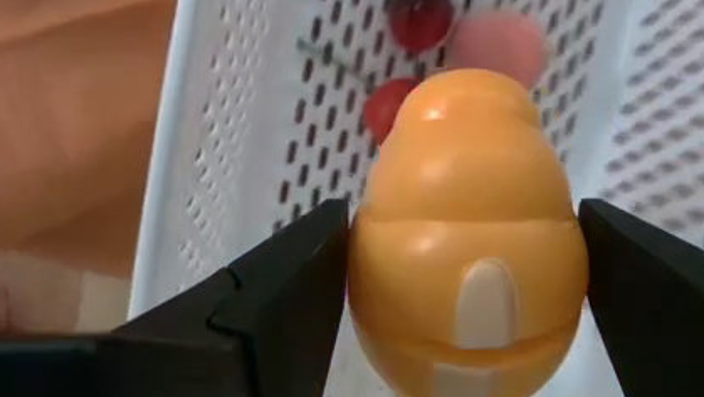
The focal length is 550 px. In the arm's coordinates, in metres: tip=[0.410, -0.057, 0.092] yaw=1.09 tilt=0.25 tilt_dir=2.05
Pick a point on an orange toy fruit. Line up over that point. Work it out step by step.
Orange toy fruit: at (466, 246)
Where the gripper would land: (473, 227)
Error right in the picture ≈ -0.006 m
Error up in the picture ≈ 0.006 m (measured in the arm's xy plane; from this camera angle, the point appears below the landing spot)
Picture right, in the arm's axes = (cos(yaw), sin(yaw)) = (cos(1.09), sin(1.09)) = (0.462, 0.887)
Picture up, in the arm's axes = (-sin(yaw), cos(yaw)) = (-0.887, 0.462)
Move = error right × picture right + error up × picture up = -0.006 × (0.462, 0.887) + 0.006 × (-0.887, 0.462) = (-0.008, -0.003) m
Goal = tip + move = (0.410, -0.057) + (-0.008, -0.003) = (0.402, -0.060) m
Distance to move = √((-0.008)² + (-0.003)²) = 0.009 m
Already lined up (within 0.02 m)? 0.009 < 0.02, so yes
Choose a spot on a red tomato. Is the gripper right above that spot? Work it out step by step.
Red tomato: at (383, 101)
Where the gripper would land: (473, 227)
Error right in the picture ≈ -0.012 m
Error up in the picture ≈ 0.019 m
Picture right, in the arm's axes = (cos(yaw), sin(yaw)) = (cos(1.09), sin(1.09)) = (0.462, 0.887)
Picture up, in the arm's axes = (-sin(yaw), cos(yaw)) = (-0.887, 0.462)
Move = error right × picture right + error up × picture up = -0.012 × (0.462, 0.887) + 0.019 × (-0.887, 0.462) = (-0.022, -0.002) m
Goal = tip + move = (0.410, -0.057) + (-0.022, -0.002) = (0.388, -0.059) m
Distance to move = √((-0.022)² + (-0.002)²) = 0.022 m
Lined up (within 0.02 m)? 0.022 ≥ 0.02, so no
